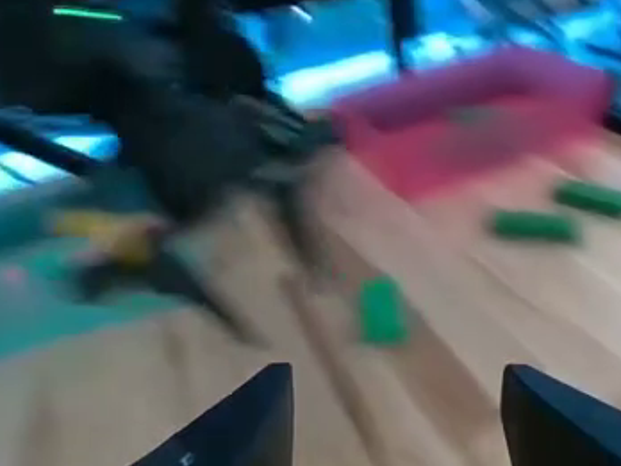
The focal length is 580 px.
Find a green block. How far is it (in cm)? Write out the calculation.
Position in the image: (379, 297)
Edges: (361, 313), (404, 309)
Span in pixels = √((404 − 361)² + (313 − 309)²) = 43 px
True span ≈ 3.1 cm
Depth = focal length × true span ÷ span in pixels = 580 × 3.1 ÷ 43 = 41.8 cm
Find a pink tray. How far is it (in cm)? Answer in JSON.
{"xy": [530, 79], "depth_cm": 71.6}
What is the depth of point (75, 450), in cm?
37.9
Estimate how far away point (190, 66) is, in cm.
58.4
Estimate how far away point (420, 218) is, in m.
0.549
